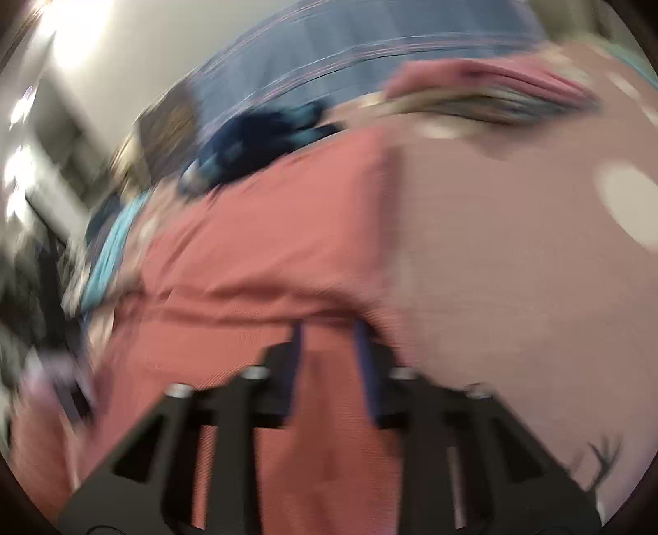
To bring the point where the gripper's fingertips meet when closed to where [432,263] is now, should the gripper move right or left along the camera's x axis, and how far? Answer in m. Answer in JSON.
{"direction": "right", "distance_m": 0.050}

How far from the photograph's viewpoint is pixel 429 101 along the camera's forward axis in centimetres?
21.9

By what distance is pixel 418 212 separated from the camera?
142mm

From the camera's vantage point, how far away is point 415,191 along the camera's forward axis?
0.15 metres

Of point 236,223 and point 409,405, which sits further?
point 236,223

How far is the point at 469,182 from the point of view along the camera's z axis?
0.14 m

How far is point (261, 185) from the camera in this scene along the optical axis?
0.27 m

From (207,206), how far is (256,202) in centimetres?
11.1

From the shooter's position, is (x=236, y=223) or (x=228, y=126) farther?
(x=228, y=126)

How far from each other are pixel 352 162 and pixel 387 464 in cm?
20.6

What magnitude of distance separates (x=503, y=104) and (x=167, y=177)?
1300mm

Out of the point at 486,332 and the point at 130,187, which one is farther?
the point at 130,187

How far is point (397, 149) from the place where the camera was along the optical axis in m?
0.20

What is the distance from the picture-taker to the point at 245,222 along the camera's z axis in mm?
234

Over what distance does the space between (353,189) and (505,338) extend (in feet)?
0.46

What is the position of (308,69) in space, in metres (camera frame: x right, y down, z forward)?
(-0.073, -0.657, 0.687)

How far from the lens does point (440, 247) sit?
0.12 m

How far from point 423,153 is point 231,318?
18.9 centimetres

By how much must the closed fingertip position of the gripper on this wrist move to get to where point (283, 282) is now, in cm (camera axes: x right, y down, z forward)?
(-3.0, -2.3, 2.3)

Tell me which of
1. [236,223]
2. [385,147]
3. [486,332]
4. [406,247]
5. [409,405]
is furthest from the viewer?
[236,223]

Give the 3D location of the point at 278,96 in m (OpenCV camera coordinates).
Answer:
(-0.182, -0.586, 0.749)

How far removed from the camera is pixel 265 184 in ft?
0.87

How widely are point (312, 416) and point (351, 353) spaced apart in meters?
0.03

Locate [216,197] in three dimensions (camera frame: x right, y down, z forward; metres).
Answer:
(-0.157, -0.087, 0.319)

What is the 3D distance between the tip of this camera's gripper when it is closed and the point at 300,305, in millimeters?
23

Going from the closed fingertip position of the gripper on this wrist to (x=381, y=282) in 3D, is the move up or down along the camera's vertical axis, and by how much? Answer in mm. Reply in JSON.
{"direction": "up", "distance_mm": 26}

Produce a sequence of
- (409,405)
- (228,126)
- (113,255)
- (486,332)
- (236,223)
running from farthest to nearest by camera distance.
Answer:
1. (113,255)
2. (228,126)
3. (236,223)
4. (486,332)
5. (409,405)
